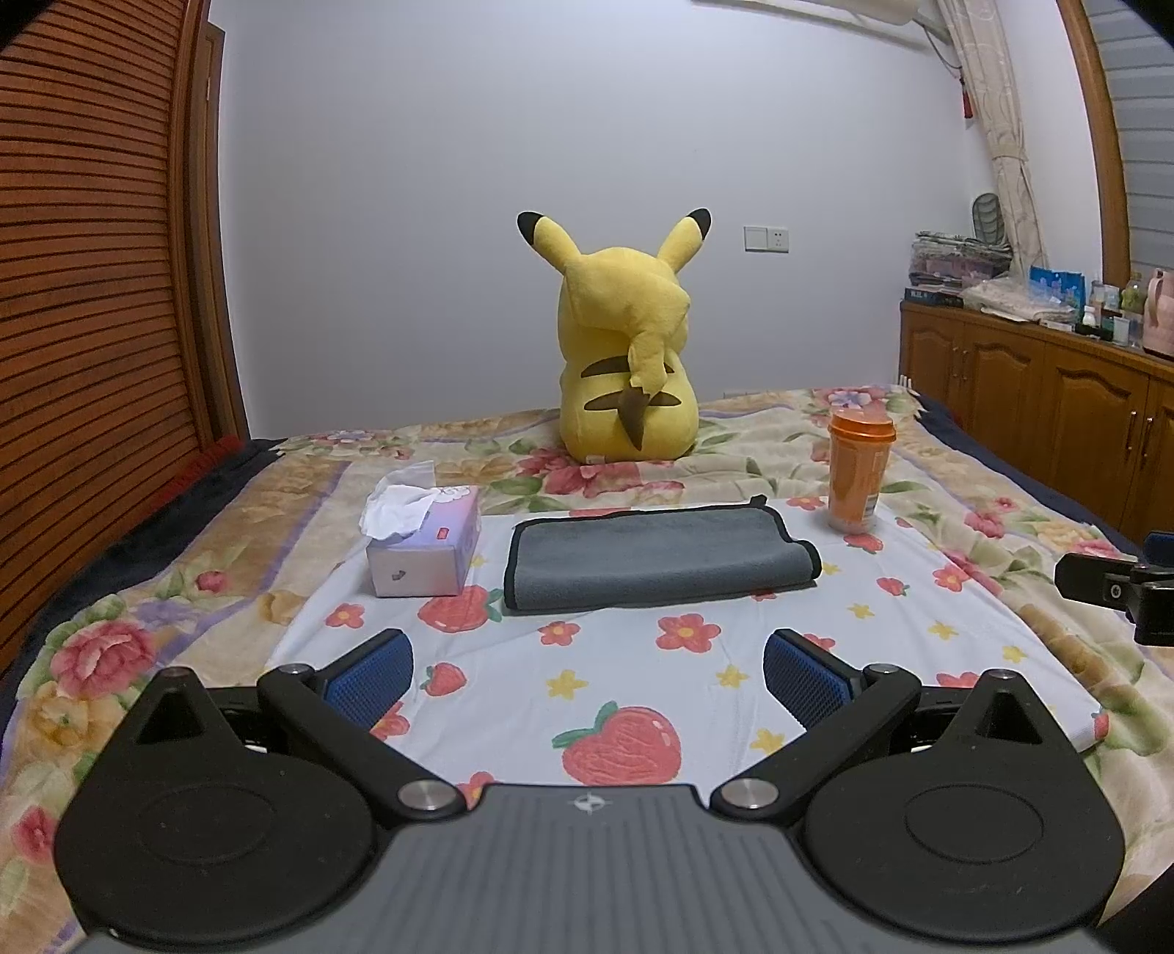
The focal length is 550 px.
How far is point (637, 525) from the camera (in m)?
0.62
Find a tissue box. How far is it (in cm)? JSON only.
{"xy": [425, 541], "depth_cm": 49.1}
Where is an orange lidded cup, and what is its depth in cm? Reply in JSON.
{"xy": [857, 468], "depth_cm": 55.9}
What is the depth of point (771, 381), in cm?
191.7
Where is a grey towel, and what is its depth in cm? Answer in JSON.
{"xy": [653, 558], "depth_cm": 53.1}
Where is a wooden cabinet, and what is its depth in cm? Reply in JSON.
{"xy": [1042, 411], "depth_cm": 113.9}
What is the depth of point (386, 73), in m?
1.35
